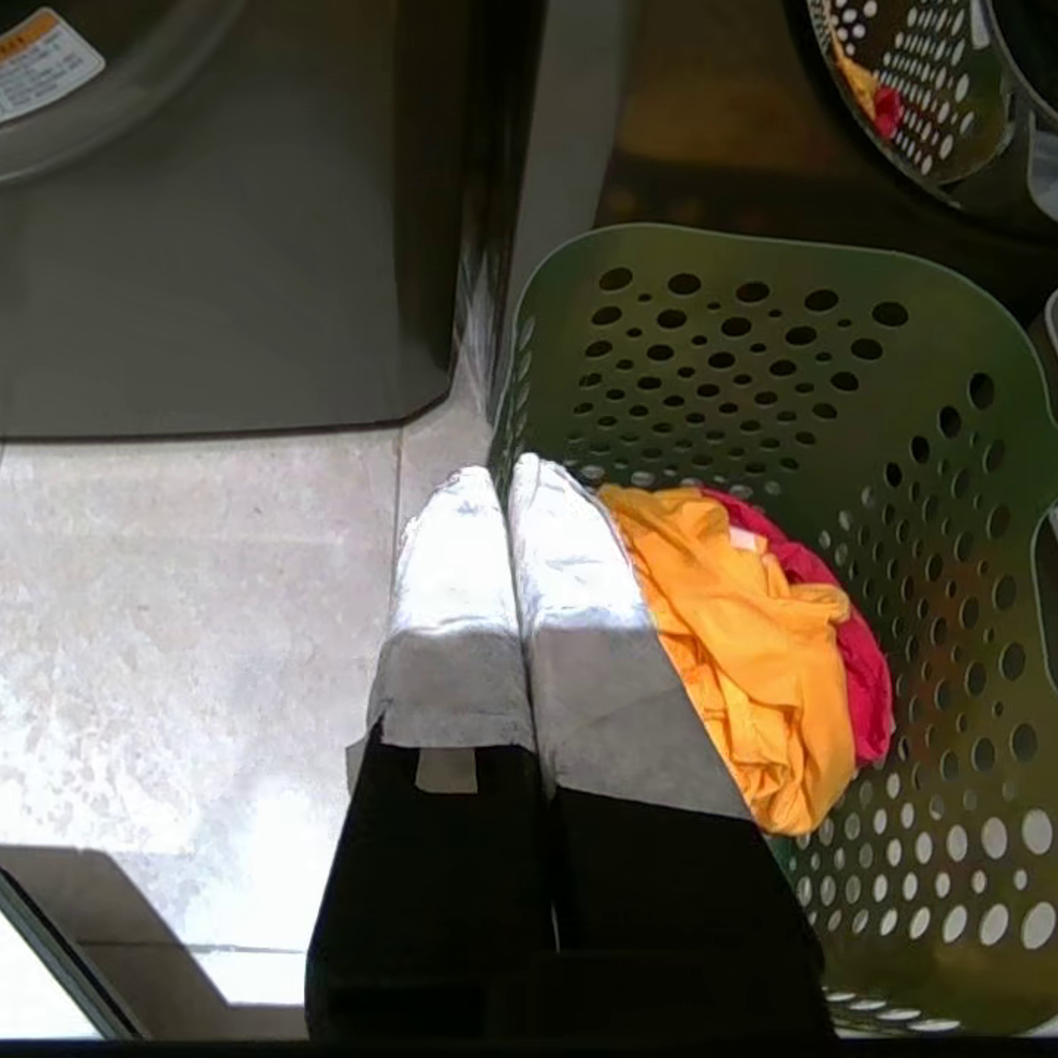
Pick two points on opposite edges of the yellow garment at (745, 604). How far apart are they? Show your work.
Real size: about 20.0 cm
Endpoints: (686, 488), (843, 793)
Size in the image = sqrt((843 - 686)^2 + (793 - 488)^2) = 343 px
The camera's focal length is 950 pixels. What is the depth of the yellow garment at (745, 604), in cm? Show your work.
Depth = focal length * real size / size in the image = 950 * 20.0 / 343 = 55.4 cm
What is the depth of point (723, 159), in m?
0.51
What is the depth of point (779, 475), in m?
0.68
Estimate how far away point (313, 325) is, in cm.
67.3
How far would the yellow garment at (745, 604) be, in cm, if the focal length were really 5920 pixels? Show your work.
Depth = focal length * real size / size in the image = 5920 * 20.0 / 343 = 345.2 cm
